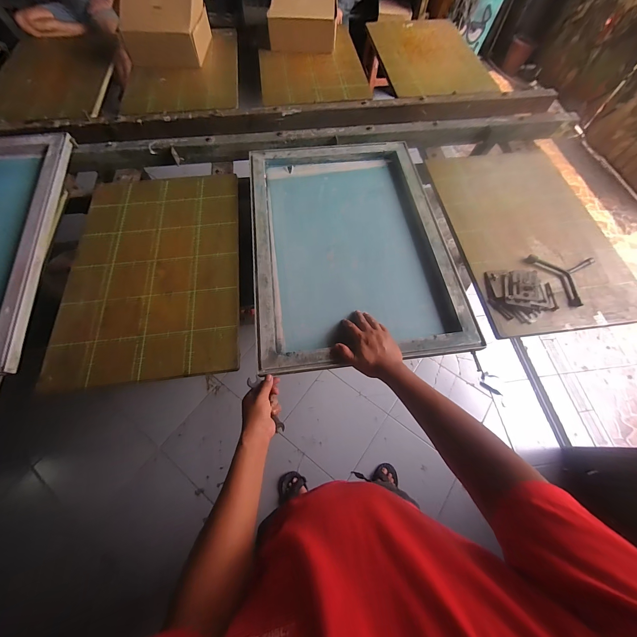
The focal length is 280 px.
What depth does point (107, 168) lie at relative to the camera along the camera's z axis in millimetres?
809

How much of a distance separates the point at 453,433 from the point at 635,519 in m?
1.488

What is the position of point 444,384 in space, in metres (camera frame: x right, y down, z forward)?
(0.666, 0.349, 1.488)

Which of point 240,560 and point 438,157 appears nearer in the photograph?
point 240,560

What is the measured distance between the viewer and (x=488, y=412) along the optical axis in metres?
1.460

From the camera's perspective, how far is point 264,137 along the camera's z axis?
2.744ft

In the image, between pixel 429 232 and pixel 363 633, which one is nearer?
pixel 363 633

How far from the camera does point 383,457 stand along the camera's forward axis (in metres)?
1.316

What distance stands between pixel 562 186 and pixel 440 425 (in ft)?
2.880

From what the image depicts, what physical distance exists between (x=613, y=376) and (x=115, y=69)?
272.6cm

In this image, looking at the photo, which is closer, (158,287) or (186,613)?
(186,613)

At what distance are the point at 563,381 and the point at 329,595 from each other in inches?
72.02

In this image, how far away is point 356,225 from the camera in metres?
0.731

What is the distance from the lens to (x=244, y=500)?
424mm

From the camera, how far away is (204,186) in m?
0.796

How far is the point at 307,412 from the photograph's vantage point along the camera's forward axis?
1441mm

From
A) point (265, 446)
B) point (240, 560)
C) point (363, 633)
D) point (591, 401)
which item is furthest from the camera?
point (591, 401)

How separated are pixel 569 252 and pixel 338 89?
35.56 inches

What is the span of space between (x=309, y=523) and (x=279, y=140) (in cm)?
93.9

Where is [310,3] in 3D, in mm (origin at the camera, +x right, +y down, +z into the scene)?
(-29, -1181, 1050)

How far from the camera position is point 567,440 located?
4.495 feet

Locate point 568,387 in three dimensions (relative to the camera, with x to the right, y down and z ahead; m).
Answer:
(1.330, 0.367, 1.493)

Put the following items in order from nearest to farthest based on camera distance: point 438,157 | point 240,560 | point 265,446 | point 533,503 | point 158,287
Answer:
point 533,503
point 240,560
point 265,446
point 158,287
point 438,157
